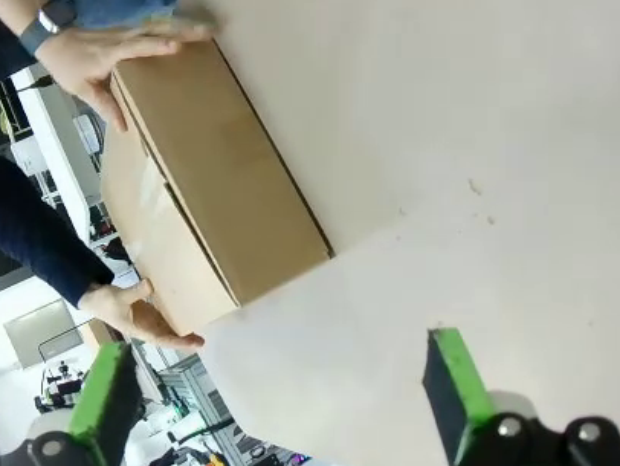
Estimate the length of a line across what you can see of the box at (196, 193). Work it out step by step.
True size: about 23.9 cm
Edge pixels: (124, 61), (254, 298)
Size in the image = sqrt((254 - 124)^2 + (298 - 61)^2) = 270 px
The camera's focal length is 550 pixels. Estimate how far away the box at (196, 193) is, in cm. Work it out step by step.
Distance = focal length * true size / size in the image = 550 * 23.9 / 270 = 48.7 cm
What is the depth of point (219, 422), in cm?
228.9
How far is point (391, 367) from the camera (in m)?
0.486
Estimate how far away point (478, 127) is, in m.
0.296
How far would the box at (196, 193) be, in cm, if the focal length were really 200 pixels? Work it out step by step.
Distance = focal length * true size / size in the image = 200 * 23.9 / 270 = 17.7 cm
